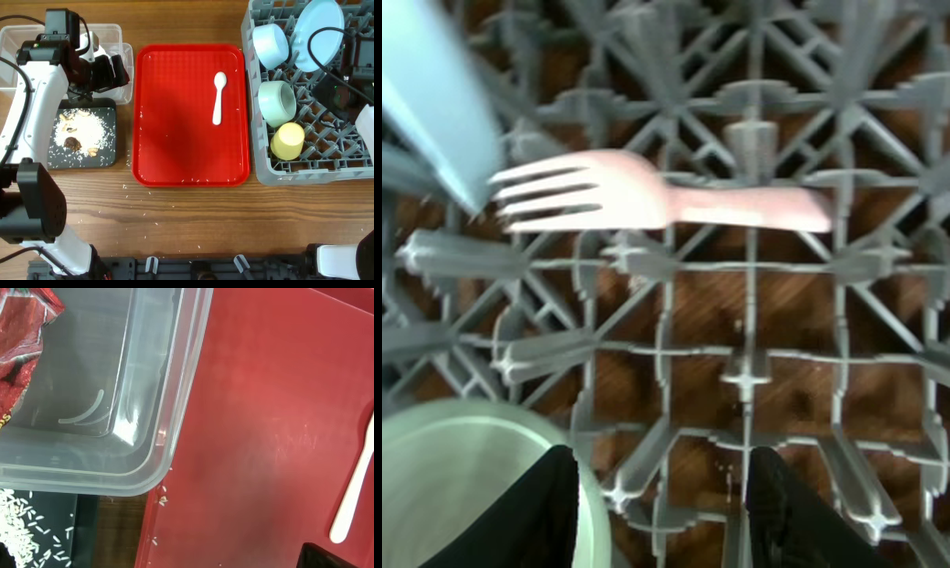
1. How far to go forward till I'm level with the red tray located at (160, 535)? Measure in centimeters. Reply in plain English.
The approach-axis offset between the TCP and the red tray located at (160, 535) is 12.6 cm.
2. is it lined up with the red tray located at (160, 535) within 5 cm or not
no
